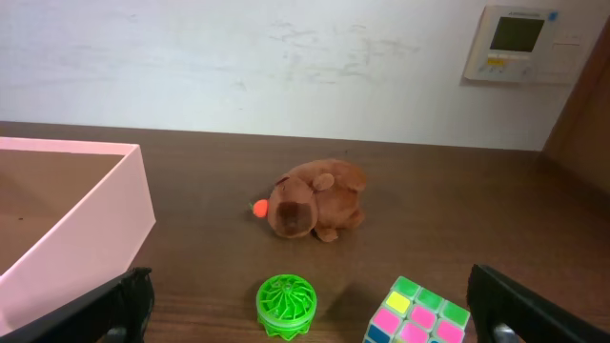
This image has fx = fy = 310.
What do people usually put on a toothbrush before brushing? Toothpaste
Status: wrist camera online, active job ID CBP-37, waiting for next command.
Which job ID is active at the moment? CBP-37
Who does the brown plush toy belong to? I can't tell from the photo who owns it.
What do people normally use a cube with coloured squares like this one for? Solving it as a puzzle
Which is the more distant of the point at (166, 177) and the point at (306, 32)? the point at (306, 32)
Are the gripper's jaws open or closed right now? The gripper is open, with its two jaws wide apart.
